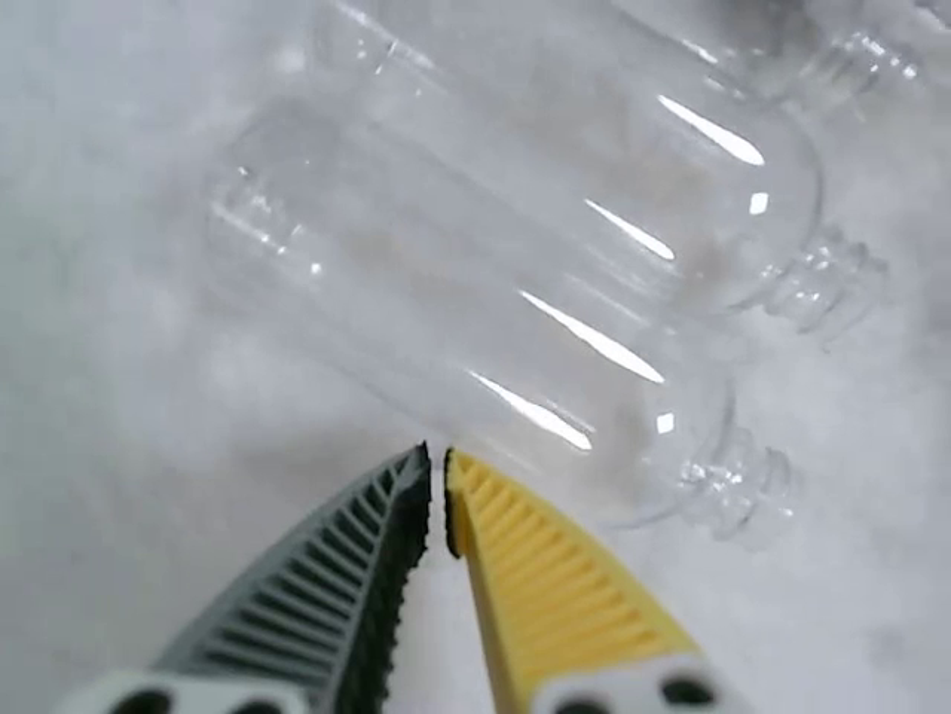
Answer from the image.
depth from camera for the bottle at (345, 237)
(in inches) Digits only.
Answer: 6.5
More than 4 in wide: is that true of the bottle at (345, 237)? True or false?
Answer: false
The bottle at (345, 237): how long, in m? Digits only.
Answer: 0.162
